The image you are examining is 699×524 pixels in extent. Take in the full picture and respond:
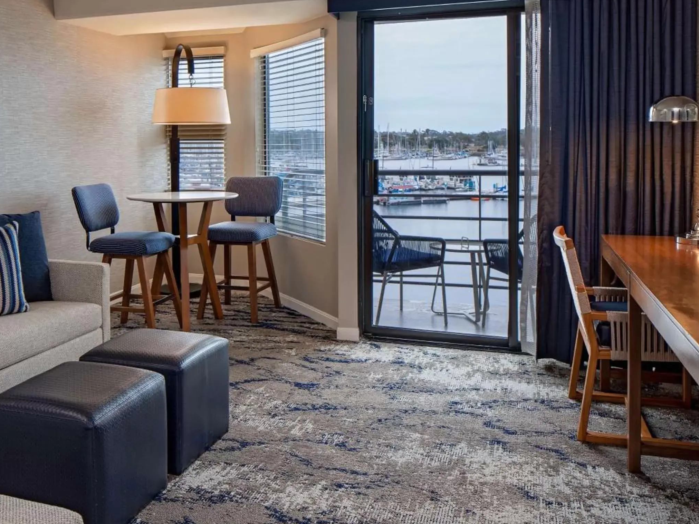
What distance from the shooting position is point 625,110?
4305mm

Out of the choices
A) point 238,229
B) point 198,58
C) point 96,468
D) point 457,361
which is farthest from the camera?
point 198,58

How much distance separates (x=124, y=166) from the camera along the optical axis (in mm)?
6083

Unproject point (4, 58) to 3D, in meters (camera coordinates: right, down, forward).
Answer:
(-2.13, -1.26, 4.70)

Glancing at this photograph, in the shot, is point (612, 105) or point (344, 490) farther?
point (612, 105)

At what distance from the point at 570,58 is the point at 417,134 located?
99 cm

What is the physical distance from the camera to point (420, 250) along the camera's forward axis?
5.03 m

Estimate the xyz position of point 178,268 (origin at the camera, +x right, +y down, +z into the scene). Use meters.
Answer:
(-1.27, 0.05, 5.71)

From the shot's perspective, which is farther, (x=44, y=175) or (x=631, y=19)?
(x=44, y=175)

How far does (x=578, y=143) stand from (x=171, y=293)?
9.24 feet

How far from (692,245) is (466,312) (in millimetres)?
1616

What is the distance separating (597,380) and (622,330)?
0.86 m

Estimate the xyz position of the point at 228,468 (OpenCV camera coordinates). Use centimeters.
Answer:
(-46, 80, 294)

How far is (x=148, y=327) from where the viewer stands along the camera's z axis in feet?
16.9

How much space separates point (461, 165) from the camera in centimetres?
480

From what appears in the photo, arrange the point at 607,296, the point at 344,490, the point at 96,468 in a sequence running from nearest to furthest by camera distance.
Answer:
the point at 96,468, the point at 344,490, the point at 607,296

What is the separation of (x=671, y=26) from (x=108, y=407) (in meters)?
3.45

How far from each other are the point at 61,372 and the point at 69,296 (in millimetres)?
1441

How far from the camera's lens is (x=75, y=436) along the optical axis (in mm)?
2314

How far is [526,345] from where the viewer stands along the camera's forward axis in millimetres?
4673

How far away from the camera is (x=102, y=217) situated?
209 inches

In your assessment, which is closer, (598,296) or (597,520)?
(597,520)

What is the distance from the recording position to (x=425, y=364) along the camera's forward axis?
447 cm
